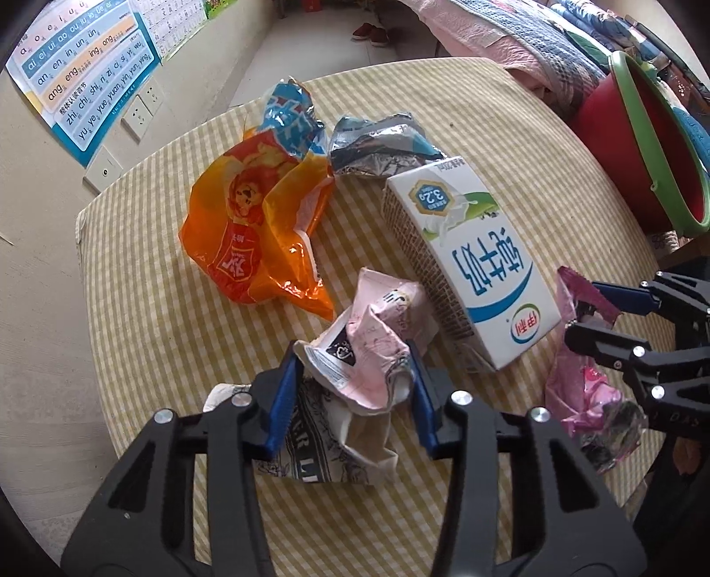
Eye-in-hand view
**Question:** Could you check which is nearer to the camera, the point at (262, 436) or the point at (459, 68)?
(a) the point at (262, 436) (b) the point at (459, 68)
**Answer:** (a)

**Question:** Need the camera-distance difference: the point at (253, 306) minus the point at (469, 422).
(a) 136 mm (b) 86 mm (c) 54 mm
**Answer:** (b)

**Question:** Camera-to-point at (138, 285) range?
(a) 104 mm (b) 226 mm (c) 154 mm (d) 71 mm
**Answer:** (c)

**Question:** At what distance from the camera does the point at (577, 314) appear?
(a) 118 mm (b) 186 mm
**Answer:** (a)

**Question:** Tell me if the point at (333, 227) is beyond 90 mm from the camera.
(a) Yes (b) No
**Answer:** (a)

